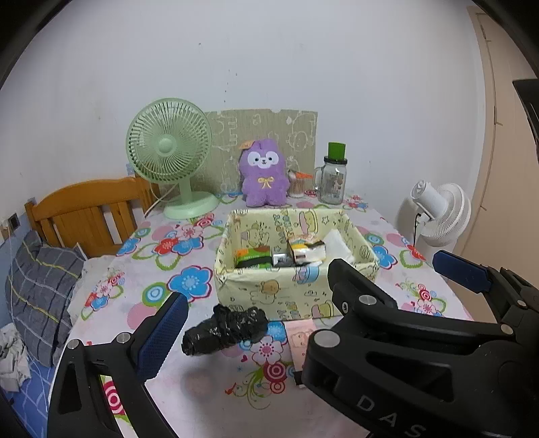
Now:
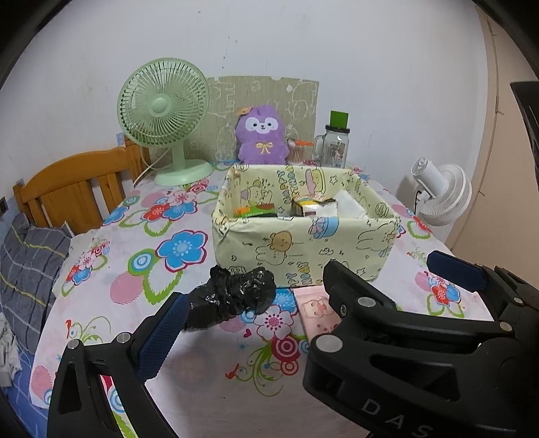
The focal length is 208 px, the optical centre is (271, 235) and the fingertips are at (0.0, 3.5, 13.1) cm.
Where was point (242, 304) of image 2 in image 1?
[239, 336]
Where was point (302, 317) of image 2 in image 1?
[290, 346]
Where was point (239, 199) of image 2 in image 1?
[239, 240]
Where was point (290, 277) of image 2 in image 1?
[281, 313]
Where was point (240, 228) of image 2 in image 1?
[236, 278]
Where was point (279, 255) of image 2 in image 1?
[269, 297]
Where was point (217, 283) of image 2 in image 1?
[219, 319]
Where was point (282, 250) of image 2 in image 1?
[271, 293]
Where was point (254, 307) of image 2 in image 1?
[250, 338]
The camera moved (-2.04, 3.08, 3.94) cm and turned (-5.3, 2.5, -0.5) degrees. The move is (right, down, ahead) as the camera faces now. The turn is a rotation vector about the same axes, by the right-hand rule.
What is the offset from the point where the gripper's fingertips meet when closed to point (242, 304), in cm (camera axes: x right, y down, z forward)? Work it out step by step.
In image 1: (239, 336)
Lens distortion: too large to triangulate
Depth ≈ 19.0 cm
Right of the camera ≈ -2.8 cm
Down from the camera ≈ 6.6 cm
Offset = (right, down, depth) − fingertips = (-2.8, 6.6, 19.0) − (0.0, 3.5, 13.1) = (-2.8, 3.1, 5.9) cm
Is that point where the fingertips would close? no
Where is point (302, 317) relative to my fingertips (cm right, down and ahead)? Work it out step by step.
In image 1: (290, 346)
Lens distortion: large, but it mostly cancels out here
With the camera's turn undone = (290, 346) rotated by (5.3, -2.5, 0.5) degrees = (279, 322)
Parallax in x = 279 − 302 = -23 px
Pixels from centre = 279 − 271 = 8 px
Depth = (focal length × move right − pixels from centre × move ahead) / parallax = (208 × (-2.04) − 8 × 3.94) / (-23) = (-424.32 − 31.52) / (-23) = -455.84 / (-23) = 19.8 cm
Right of the camera ≈ 3.1 cm
Down from the camera ≈ 8.3 cm
Offset = (right, down, depth) − fingertips = (3.1, 8.3, 19.8) − (0.0, 3.5, 13.1) = (3.1, 4.8, 6.7) cm
Is that point where the fingertips would close? no
